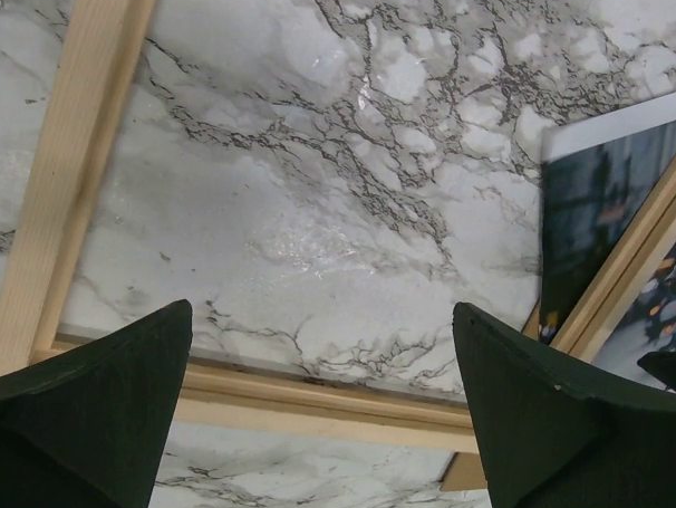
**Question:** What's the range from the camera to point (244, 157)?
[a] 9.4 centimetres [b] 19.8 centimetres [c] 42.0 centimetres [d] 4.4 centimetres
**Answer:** b

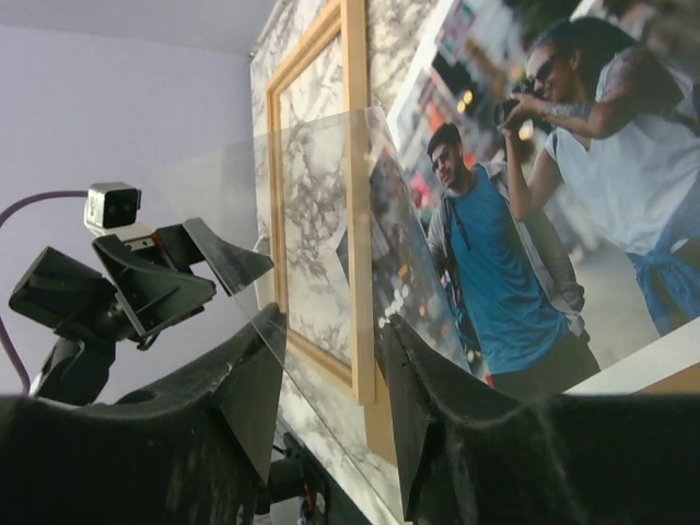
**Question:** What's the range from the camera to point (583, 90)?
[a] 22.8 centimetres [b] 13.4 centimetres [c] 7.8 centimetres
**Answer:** a

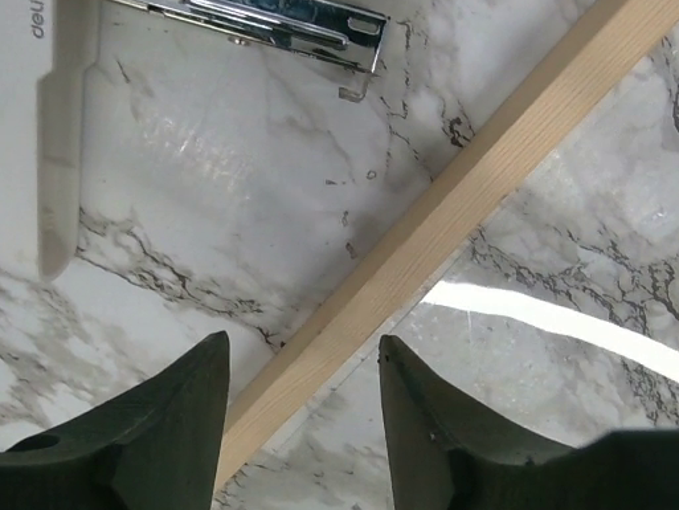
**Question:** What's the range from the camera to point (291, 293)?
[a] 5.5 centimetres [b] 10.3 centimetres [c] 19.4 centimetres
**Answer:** c

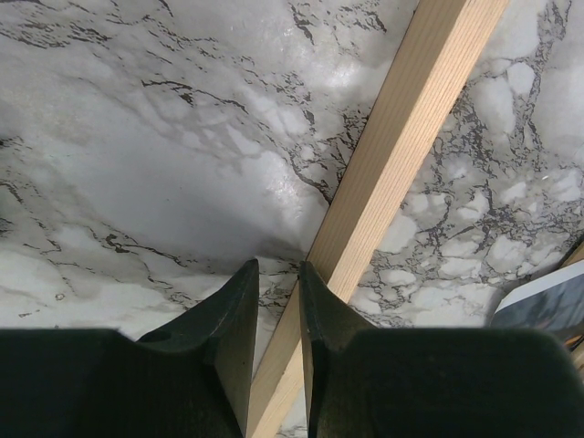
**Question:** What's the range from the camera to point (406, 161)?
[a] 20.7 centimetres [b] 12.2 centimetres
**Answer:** b

